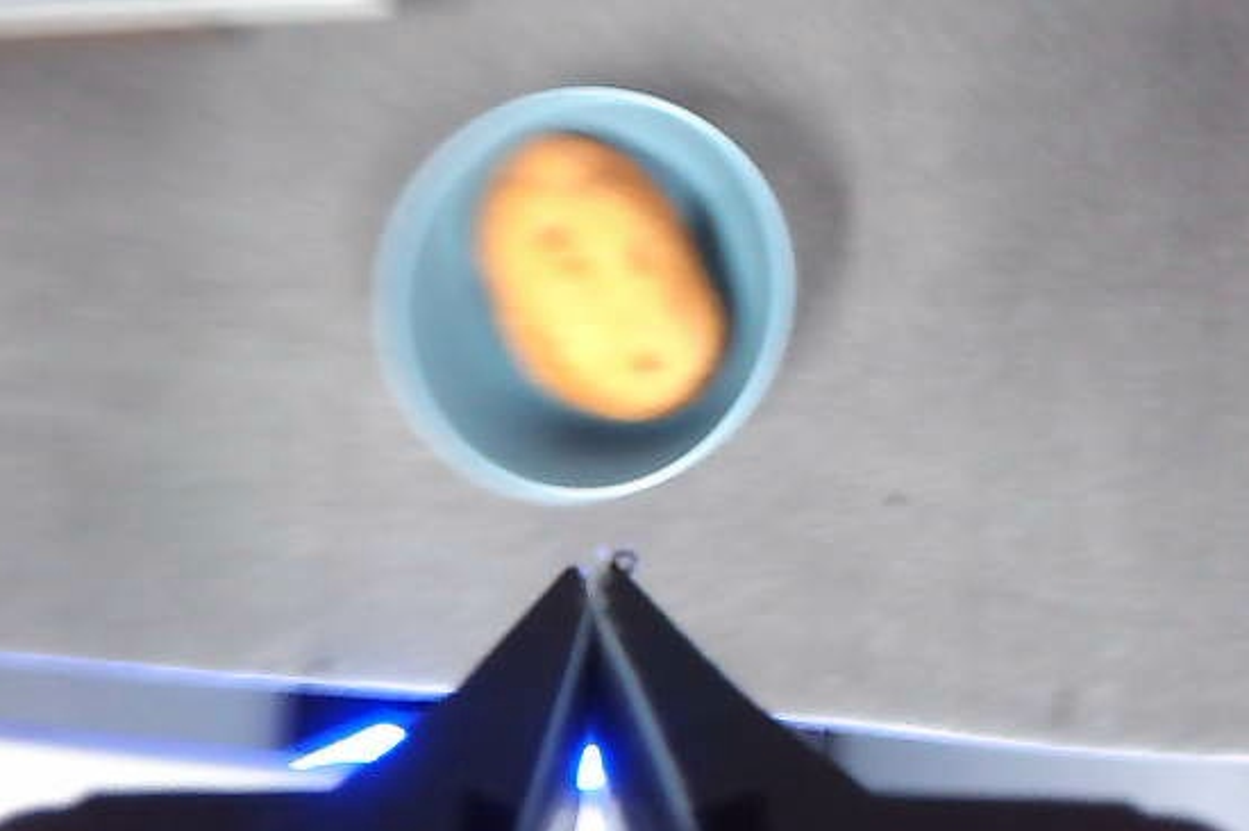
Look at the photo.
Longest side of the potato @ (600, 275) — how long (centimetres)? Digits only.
9.3
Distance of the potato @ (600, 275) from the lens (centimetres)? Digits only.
29.6
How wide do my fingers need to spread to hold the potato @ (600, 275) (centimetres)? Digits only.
6.5
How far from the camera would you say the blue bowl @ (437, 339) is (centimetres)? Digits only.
32.4
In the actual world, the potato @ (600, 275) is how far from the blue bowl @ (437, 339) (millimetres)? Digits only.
61
